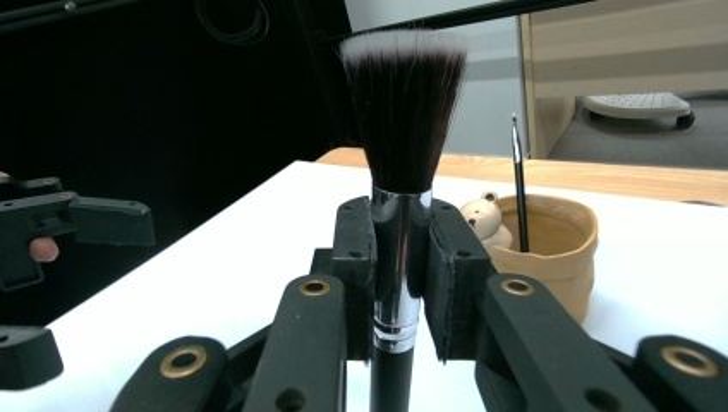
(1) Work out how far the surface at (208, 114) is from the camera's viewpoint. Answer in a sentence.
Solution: I'd estimate 1.35 m.
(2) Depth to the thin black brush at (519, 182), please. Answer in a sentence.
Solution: It's about 0.26 m away.
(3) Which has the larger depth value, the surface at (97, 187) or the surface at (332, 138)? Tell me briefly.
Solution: The surface at (332, 138), by depth.
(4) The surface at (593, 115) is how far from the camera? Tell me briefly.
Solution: Depth: 1.80 m.
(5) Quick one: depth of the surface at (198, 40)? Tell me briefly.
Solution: About 1.29 m from the camera.
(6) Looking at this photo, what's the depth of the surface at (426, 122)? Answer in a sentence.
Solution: I'd say 0.07 m.
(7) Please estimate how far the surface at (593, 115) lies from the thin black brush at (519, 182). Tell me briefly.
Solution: About 1.89 m apart.
